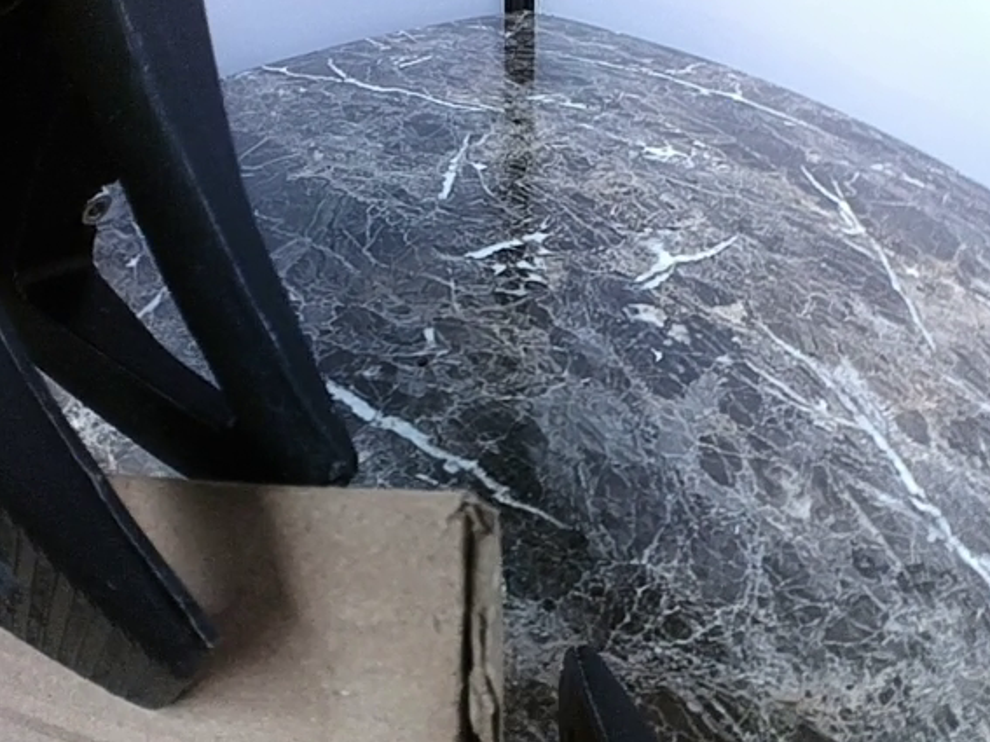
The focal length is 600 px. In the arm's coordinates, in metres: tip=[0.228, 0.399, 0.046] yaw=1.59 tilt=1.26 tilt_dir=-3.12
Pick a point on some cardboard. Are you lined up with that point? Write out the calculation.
Cardboard: at (351, 599)
Going straight down, the gripper lands at: (474, 674)
Offset right in the image ≈ -0.010 m
Offset up in the image ≈ -0.009 m (as if seen from straight overhead; perspective puts the point's pixel above the landing spot)
Image right, in the arm's axes = (cos(yaw), sin(yaw)) = (cos(1.59), sin(1.59)) = (-0.019, 1.000)
Image up, in the arm's axes = (-sin(yaw), cos(yaw)) = (-1.000, -0.019)
Move = offset right × image right + offset up × image up = -0.010 × (-0.019, 1.000) + (-0.009) × (-1.000, -0.019) = (0.009, -0.010) m
New position = tip + move = (0.228, 0.399) + (0.009, -0.010) = (0.237, 0.389) m
Distance to move = √(0.009² + (-0.010)²) = 0.013 m
Lined up (within 0.02 m)? 0.013 < 0.02, so yes
